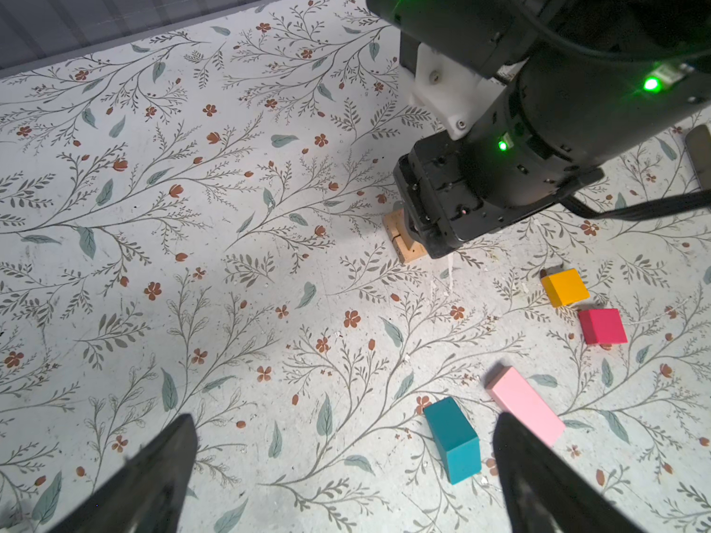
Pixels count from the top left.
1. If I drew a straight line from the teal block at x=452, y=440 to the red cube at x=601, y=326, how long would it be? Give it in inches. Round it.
I'd say 7 in.
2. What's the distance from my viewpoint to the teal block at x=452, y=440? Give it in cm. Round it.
I'd say 26 cm.
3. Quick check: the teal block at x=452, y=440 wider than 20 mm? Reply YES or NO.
YES
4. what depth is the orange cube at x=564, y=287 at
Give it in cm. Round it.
It's about 31 cm away.
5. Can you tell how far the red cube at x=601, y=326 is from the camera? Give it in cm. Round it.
I'd estimate 30 cm.
